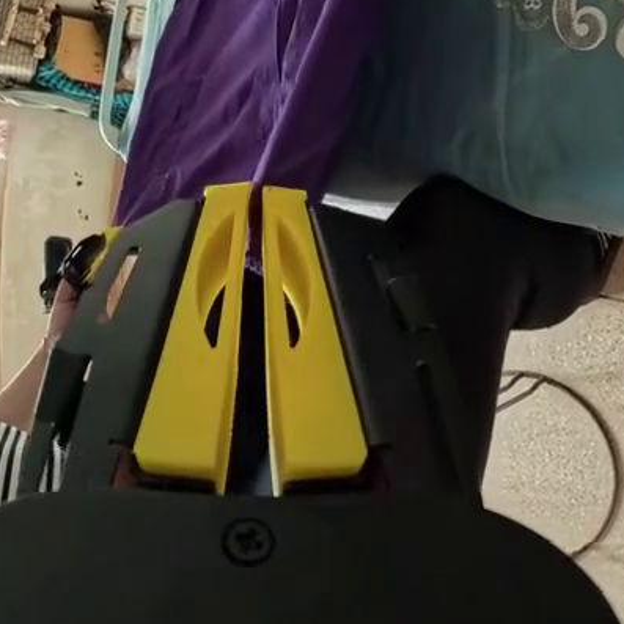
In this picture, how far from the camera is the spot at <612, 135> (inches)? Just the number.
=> 9.7
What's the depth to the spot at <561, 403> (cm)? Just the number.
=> 85.5
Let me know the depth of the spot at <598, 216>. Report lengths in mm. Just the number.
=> 305
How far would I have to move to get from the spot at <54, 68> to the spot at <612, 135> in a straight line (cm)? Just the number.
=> 293.4
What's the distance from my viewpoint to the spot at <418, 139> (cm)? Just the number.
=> 37.9
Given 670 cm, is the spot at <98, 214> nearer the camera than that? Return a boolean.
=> true
